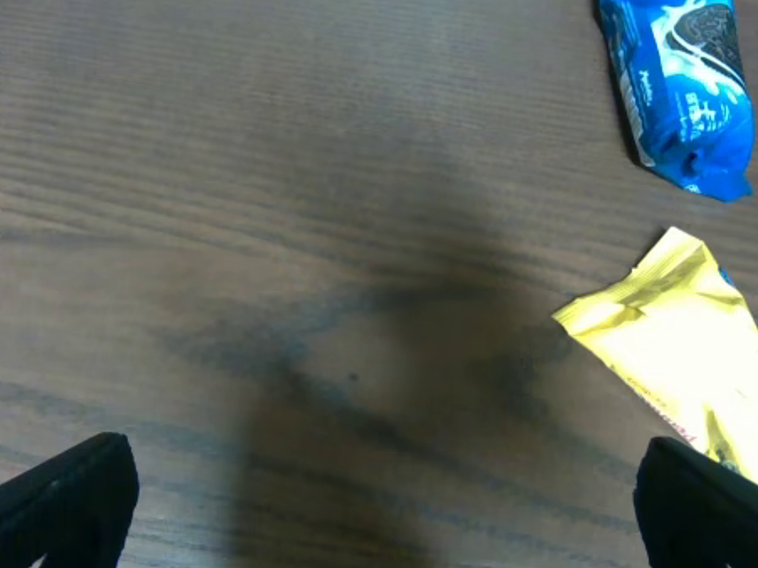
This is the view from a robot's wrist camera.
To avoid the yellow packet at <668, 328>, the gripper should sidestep left.
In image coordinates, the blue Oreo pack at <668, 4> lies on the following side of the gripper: right.
